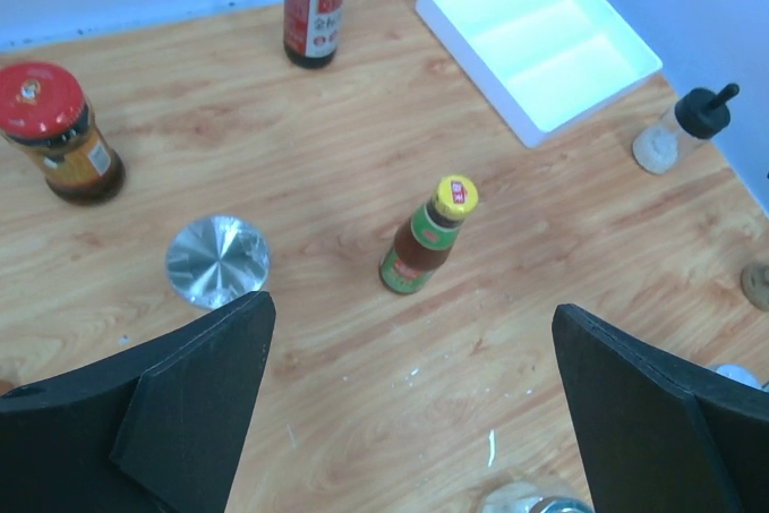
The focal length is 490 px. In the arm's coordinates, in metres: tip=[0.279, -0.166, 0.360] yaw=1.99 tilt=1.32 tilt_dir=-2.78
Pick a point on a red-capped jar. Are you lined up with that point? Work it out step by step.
Red-capped jar: pixel (35, 105)
Spot straight below the gripper: (328, 419)
Offset right in the image ≈ -0.248 m
Offset up in the image ≈ 0.197 m
Image right, in the arm's axes = (cos(yaw), sin(yaw)) = (cos(1.99), sin(1.99)) = (-0.407, 0.913)
Image up, in the arm's axes = (-sin(yaw), cos(yaw)) = (-0.913, -0.407)
Move = offset right × image right + offset up × image up = -0.248 × (-0.407, 0.913) + 0.197 × (-0.913, -0.407) = (-0.079, -0.307) m
New position = tip + move = (0.279, -0.166) + (-0.079, -0.307) = (0.200, -0.473) m
Distance to move = √((-0.079)² + (-0.307)²) = 0.317 m
Lined up (within 0.02 m)? 0.317 ≥ 0.02, so no
